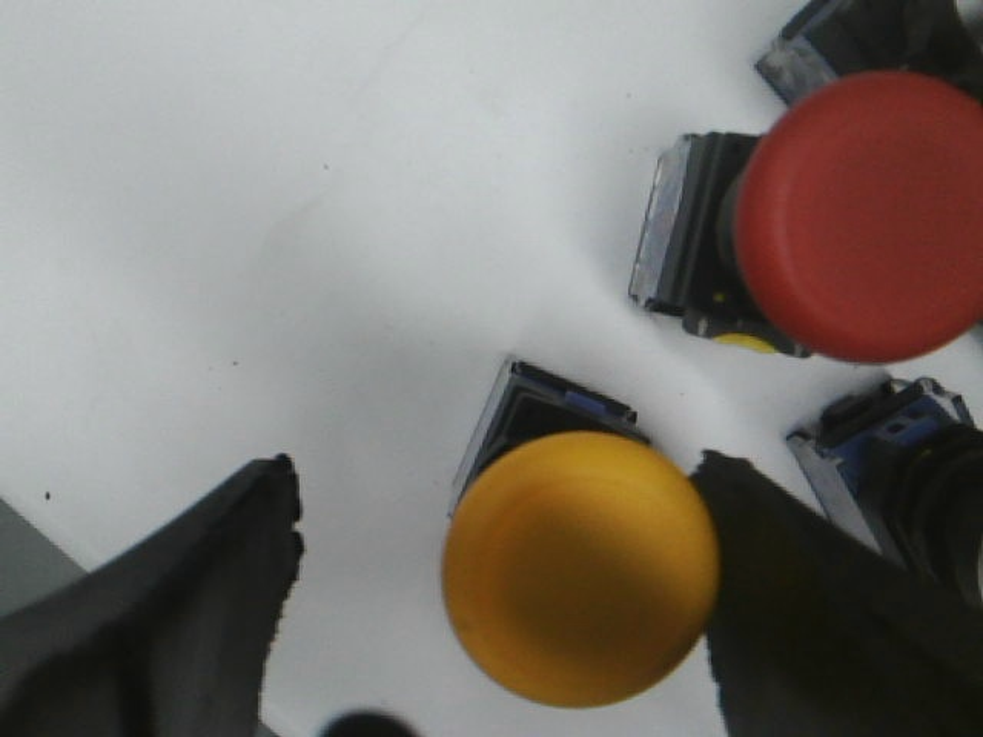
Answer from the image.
Question: The arm sets a ruler down so it separates the yellow button near <581, 568> from the red button near <857, 218>. Which side of the ruler is the yellow button near <581, 568> on in the image, right or left?
Answer: left

Question: To decrease the gap between the yellow button near <581, 568> and the red button near <857, 218> by moving only the yellow button near <581, 568>, do I sweep it left or right in the image?
Answer: right

